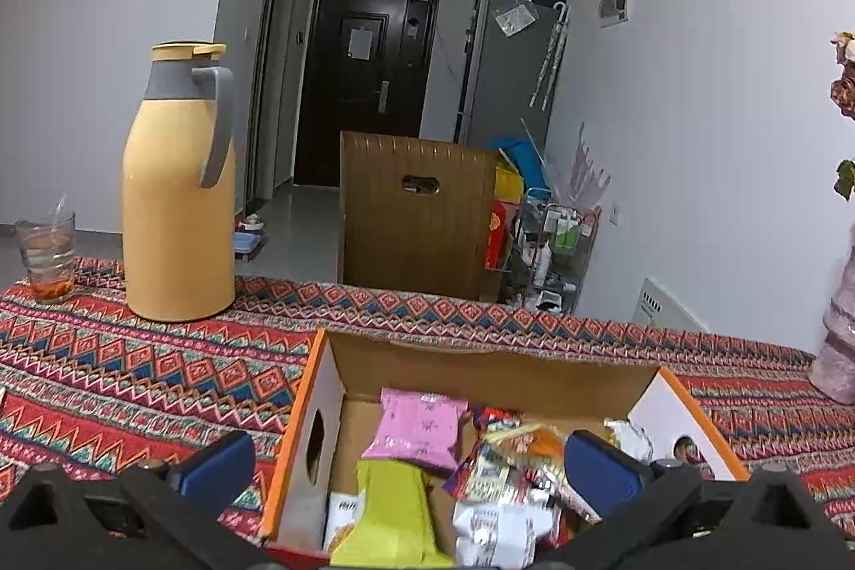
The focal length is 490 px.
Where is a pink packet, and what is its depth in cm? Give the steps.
Position in the image: (419, 421)
Edge pixels: (379, 422), (458, 437)
Size in the image = √((458 − 379)² + (437 − 422)²) = 80 px
Real size ≈ 6.4 cm
Distance from the camera = focal length × real size ÷ size in the image = 490 × 6.4 ÷ 80 = 39.2 cm
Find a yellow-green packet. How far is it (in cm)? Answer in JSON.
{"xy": [390, 515], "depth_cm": 23.2}
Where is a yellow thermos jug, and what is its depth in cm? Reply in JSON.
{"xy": [178, 194], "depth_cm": 45.4}
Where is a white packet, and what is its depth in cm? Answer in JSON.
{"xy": [494, 528], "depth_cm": 26.8}
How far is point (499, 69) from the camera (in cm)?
268.9
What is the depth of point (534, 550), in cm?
25.9
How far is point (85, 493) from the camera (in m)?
0.078
